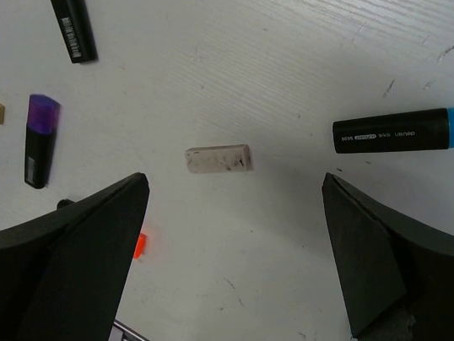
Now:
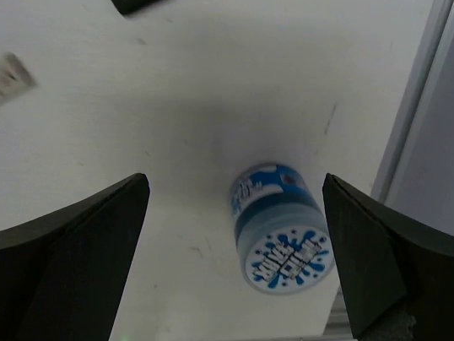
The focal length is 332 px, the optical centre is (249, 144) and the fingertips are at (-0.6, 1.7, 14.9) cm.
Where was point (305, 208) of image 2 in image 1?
out of view
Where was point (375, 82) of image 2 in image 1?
out of view
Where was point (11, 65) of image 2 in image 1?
[244, 152]
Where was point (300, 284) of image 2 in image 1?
out of view
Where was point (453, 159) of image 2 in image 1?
out of view
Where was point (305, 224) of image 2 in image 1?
out of view
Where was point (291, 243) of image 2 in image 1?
out of view
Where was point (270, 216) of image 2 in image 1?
out of view
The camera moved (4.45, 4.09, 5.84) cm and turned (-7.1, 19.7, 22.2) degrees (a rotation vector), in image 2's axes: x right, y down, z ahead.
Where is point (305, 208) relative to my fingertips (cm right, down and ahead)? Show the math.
In image 1: out of view, so can't triangulate
Depth by eye ≈ 20.6 cm
Right of the camera = (x - centre x) * depth / focal length = (305 - 249) * 20.6 / 332 = 3.5 cm
Down from the camera = (y - centre y) * depth / focal length = (208 - 144) * 20.6 / 332 = 4.0 cm
From the fingertips = (right, down, depth) - fingertips = (3.5, 4.0, 20.6) - (-0.6, 1.7, 14.9) = (4.1, 2.3, 5.7) cm
Is that point where the fingertips would close? no
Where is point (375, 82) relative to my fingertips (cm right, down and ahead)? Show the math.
In image 1: out of view, so can't triangulate
Depth by eye ≈ 23.8 cm
Right of the camera = (x - centre x) * depth / focal length = (375 - 249) * 23.8 / 332 = 9.0 cm
Down from the camera = (y - centre y) * depth / focal length = (82 - 144) * 23.8 / 332 = -4.4 cm
From the fingertips = (right, down, depth) - fingertips = (9.0, -4.4, 23.8) - (-0.6, 1.7, 14.9) = (9.6, -6.1, 8.9) cm
Is that point where the fingertips would close? no
